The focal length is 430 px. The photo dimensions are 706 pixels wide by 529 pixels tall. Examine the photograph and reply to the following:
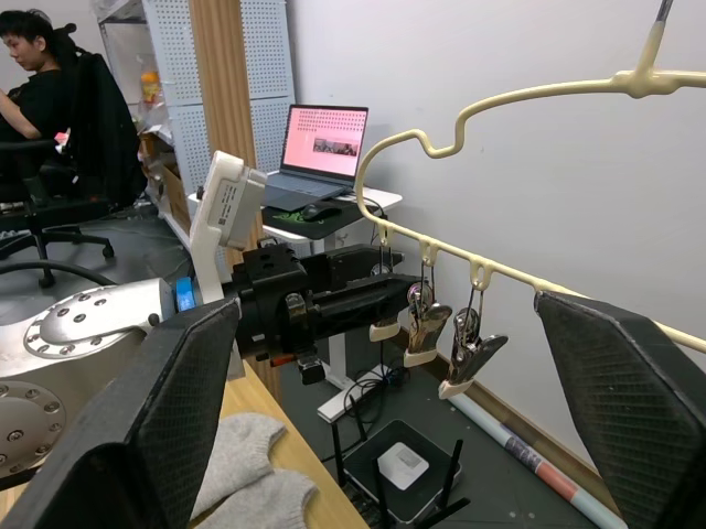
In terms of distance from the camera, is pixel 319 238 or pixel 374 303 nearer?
pixel 374 303

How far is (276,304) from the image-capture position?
21.8 centimetres

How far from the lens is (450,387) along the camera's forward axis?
233 millimetres

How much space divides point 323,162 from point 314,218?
1.278ft

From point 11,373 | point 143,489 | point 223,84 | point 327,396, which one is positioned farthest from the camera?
point 327,396

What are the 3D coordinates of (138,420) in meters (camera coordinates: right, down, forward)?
(-0.030, 0.022, 0.060)

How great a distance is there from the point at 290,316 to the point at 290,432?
24.7cm

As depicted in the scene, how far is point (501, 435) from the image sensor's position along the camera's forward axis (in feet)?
3.727

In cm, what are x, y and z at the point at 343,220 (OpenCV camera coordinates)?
(-2.3, -9.3, 99.0)

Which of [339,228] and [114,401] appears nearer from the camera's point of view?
[114,401]

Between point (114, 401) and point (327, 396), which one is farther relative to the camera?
point (327, 396)

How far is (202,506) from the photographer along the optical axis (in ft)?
1.124

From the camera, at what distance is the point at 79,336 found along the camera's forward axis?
0.638ft

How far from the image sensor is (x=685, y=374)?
0.217 ft

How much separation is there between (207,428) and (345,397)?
1247 mm

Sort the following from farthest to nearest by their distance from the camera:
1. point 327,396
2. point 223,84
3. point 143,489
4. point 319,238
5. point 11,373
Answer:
point 327,396 > point 319,238 > point 223,84 > point 11,373 > point 143,489

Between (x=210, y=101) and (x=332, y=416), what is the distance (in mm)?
991

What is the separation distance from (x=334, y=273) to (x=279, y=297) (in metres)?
0.042

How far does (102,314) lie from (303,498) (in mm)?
230

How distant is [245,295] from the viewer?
0.212 meters

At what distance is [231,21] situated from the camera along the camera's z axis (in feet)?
1.412

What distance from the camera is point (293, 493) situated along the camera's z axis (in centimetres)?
34.8

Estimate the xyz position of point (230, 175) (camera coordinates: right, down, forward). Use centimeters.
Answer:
(-5.7, -4.0, 20.0)
